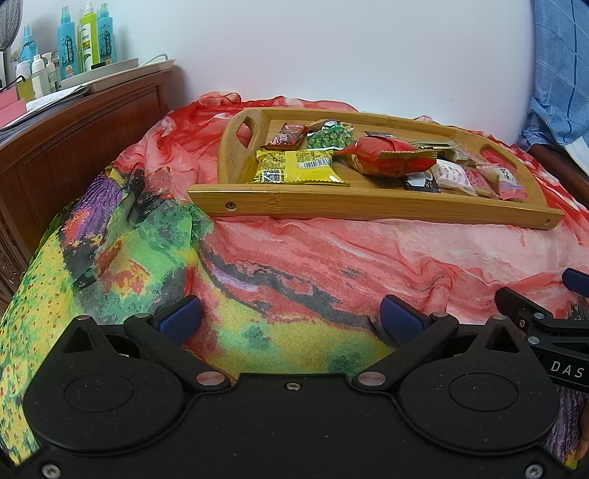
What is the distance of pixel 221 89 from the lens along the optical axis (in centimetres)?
60.2

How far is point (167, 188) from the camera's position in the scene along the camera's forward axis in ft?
0.78

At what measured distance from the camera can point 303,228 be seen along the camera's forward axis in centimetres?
19.6

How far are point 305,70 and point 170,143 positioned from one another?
38.9 centimetres

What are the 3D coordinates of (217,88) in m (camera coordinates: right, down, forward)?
(-0.188, -0.358, 0.601)

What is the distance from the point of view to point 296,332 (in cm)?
14.1

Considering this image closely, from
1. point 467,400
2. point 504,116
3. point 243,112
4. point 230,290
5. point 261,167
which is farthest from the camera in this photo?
point 504,116

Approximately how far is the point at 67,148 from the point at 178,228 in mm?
247

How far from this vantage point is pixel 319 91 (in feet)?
1.96

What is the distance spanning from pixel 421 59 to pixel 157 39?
66.0 cm

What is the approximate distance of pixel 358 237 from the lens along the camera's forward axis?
192mm

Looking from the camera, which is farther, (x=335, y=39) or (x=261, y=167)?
(x=335, y=39)

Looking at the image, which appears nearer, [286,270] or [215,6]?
[286,270]

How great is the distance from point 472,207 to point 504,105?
0.66 m

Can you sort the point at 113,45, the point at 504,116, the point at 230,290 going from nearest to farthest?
1. the point at 230,290
2. the point at 113,45
3. the point at 504,116

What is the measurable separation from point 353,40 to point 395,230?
54.5 cm

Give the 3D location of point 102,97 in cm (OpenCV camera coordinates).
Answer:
(-28.7, -20.4, 30.3)

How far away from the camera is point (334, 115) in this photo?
0.39m

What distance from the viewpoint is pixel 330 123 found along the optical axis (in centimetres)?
32.6

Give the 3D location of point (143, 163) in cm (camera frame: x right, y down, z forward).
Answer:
(-19.6, -9.1, 31.5)

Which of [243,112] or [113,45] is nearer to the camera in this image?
[243,112]

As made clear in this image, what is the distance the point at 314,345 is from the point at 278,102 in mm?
475

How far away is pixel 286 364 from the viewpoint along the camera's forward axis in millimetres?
128
